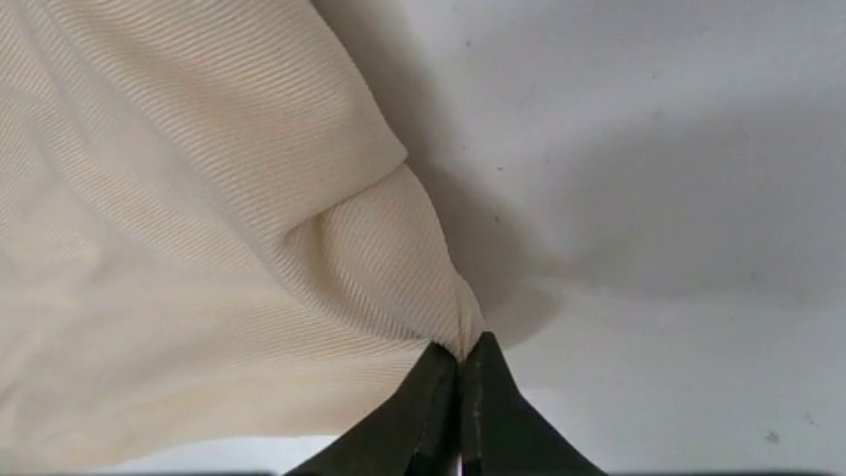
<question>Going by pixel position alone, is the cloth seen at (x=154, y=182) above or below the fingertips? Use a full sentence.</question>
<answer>The cloth seen at (x=154, y=182) appears above the fingertips in the photo.</answer>
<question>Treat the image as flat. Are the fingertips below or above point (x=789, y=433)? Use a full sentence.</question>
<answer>The fingertips appear above point (x=789, y=433) in the image.</answer>
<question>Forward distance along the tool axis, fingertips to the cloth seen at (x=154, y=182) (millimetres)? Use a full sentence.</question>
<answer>Ignoring sideways offset, the cloth seen at (x=154, y=182) is ahead of the fingertips along the gripper's pointing direction by 42 millimetres.</answer>
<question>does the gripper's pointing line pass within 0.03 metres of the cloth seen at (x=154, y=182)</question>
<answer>No</answer>
